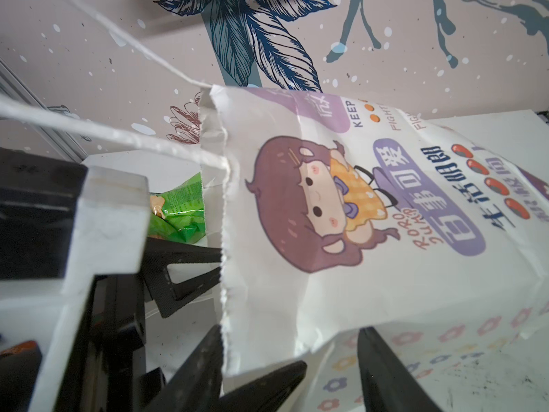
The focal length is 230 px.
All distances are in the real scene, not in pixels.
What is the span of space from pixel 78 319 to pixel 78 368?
4.0cm

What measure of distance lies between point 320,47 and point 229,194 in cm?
44.8

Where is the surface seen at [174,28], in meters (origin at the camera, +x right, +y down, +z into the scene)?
(-0.199, -0.332, 0.475)

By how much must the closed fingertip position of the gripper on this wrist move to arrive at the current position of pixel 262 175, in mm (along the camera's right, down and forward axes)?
(-13, -64, 20)

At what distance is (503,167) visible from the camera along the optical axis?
152mm

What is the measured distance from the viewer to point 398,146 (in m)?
0.163

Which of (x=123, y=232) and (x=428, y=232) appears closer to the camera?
(x=123, y=232)

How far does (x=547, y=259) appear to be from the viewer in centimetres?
10.5

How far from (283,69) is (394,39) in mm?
213

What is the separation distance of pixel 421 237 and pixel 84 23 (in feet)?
2.342

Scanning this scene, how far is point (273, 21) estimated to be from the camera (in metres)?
0.427

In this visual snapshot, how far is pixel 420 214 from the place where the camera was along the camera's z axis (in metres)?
0.120

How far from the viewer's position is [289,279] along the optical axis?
91mm

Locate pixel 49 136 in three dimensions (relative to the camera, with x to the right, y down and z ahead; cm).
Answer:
(-63.5, -18.4, 70.4)

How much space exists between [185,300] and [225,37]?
0.469 m

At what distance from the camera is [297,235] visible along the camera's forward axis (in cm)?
10.2

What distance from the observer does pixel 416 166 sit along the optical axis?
151 mm

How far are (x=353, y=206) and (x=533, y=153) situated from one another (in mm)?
436

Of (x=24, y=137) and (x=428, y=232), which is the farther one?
(x=24, y=137)

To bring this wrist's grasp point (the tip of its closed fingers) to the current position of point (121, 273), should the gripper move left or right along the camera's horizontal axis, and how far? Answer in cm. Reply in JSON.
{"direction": "left", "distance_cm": 6.3}

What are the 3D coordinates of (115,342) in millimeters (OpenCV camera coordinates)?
(-79, 64, 123)

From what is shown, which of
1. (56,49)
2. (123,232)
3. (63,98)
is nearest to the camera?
(123,232)

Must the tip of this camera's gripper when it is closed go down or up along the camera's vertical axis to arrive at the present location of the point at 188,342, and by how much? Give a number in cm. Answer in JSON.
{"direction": "down", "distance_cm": 10.5}

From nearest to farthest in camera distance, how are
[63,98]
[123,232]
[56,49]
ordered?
[123,232], [56,49], [63,98]

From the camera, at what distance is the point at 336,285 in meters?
0.092

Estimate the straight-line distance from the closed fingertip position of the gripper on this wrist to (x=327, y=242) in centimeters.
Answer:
3.9

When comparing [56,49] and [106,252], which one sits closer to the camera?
[106,252]
